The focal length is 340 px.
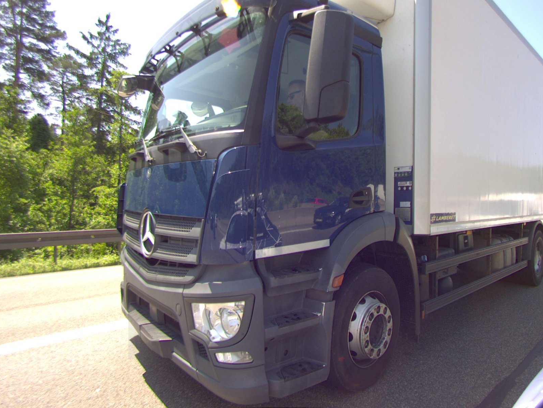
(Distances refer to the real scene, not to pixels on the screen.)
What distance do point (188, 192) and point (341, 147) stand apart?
1179 millimetres

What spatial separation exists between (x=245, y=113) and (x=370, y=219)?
125 cm

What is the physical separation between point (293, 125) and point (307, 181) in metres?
0.38

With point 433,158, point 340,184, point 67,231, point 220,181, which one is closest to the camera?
point 220,181

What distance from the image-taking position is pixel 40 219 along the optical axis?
15340 millimetres

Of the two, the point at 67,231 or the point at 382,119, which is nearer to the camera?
the point at 382,119

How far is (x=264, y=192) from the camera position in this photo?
2.11 meters

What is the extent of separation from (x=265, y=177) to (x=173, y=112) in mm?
2263

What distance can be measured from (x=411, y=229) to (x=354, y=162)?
3.13ft

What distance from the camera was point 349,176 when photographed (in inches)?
101

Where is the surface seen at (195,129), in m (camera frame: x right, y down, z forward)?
(-0.57, -0.54, 2.54)

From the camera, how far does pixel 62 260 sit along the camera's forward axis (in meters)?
8.01

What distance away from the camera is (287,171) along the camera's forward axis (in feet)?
7.19

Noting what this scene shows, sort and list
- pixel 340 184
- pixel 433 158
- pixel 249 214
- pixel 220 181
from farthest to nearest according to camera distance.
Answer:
pixel 433 158 > pixel 340 184 > pixel 220 181 > pixel 249 214

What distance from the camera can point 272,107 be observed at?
2.15 metres

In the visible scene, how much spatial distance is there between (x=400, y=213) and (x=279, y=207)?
5.82ft

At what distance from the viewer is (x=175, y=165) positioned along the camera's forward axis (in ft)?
8.71

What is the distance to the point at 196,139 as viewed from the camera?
2456 mm

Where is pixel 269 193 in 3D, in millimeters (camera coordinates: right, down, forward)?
(-14, -63, 2134)

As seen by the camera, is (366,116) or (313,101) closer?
(313,101)

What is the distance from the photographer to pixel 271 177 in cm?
215

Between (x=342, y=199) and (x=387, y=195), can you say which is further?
(x=387, y=195)

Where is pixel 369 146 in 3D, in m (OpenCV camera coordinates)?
(0.80, -0.45, 2.71)
